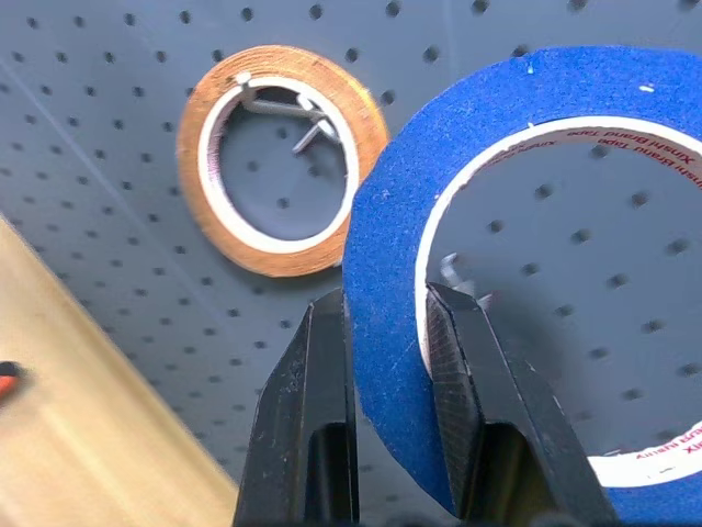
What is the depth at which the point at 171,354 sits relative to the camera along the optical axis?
0.922ft

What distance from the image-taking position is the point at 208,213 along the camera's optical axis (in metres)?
0.21

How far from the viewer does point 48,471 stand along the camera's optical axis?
25.4 centimetres

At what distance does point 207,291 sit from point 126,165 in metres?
0.08

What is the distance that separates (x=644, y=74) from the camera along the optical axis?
9.3cm

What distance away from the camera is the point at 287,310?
9.18 inches

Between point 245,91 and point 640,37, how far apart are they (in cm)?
15.2

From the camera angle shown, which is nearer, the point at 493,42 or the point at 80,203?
the point at 493,42

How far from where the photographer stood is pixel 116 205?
0.833 feet

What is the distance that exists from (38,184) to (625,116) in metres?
0.31

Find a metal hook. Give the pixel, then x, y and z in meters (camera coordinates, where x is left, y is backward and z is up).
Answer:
[453, 271], at (-0.047, -0.186, -0.004)

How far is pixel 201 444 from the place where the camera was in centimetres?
30.1

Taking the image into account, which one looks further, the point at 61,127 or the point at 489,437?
the point at 61,127

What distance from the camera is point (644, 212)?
0.519 feet

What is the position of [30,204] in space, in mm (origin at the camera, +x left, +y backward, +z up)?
(206, -280, 38)

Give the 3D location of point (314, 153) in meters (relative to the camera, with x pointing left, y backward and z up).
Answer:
(0.014, -0.195, 0.049)

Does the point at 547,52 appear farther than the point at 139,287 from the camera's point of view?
No

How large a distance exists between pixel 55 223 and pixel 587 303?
0.31m
